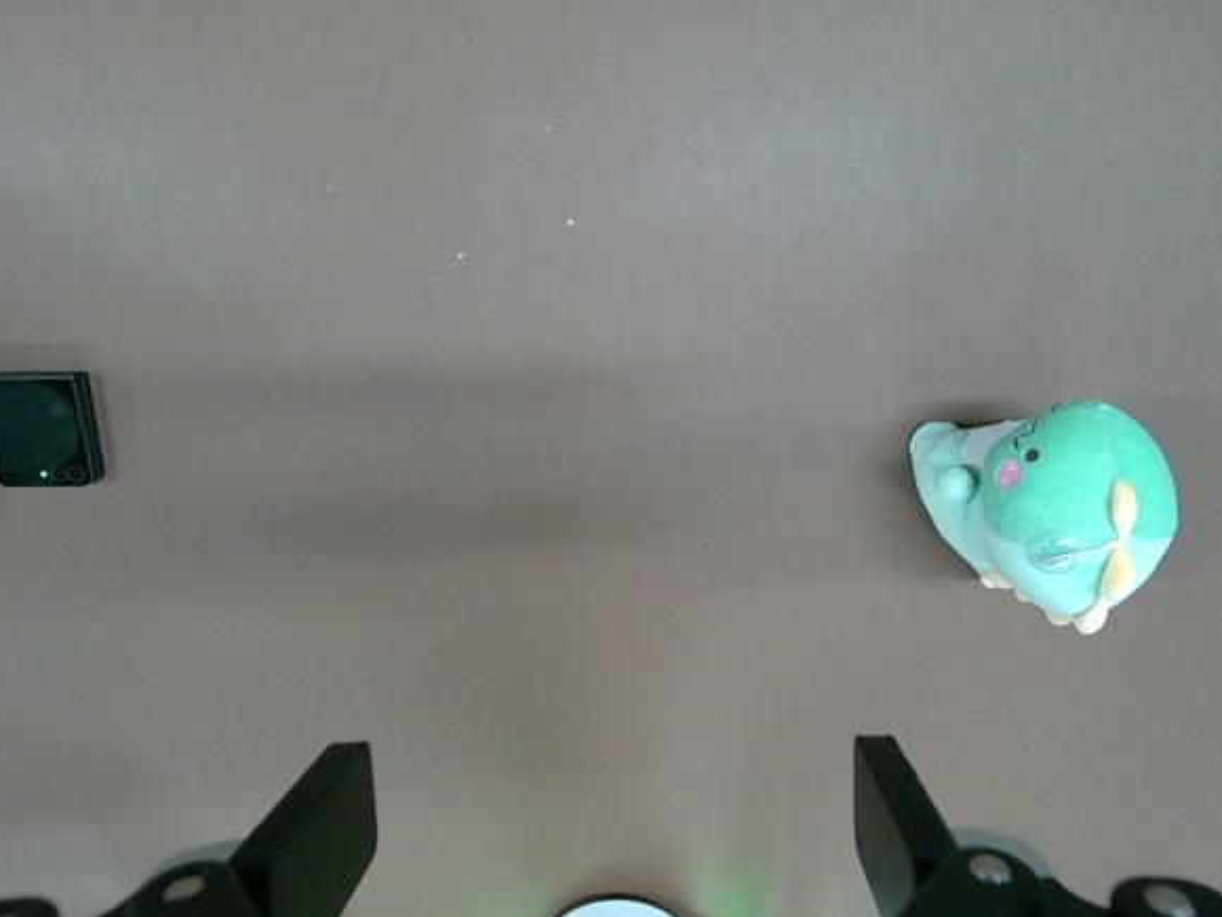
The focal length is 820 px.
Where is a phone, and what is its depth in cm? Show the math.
Pixel: (41, 428)
Edges: (47, 372), (47, 485)
Span in pixels = 485 - 372 = 113 px
Real span ≈ 8.4 cm
Distance = focal length * real span / span in pixels = 820 * 8.4 / 113 = 61.0 cm
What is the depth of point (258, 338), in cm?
58.1
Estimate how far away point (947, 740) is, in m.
0.669
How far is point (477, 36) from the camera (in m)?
0.534
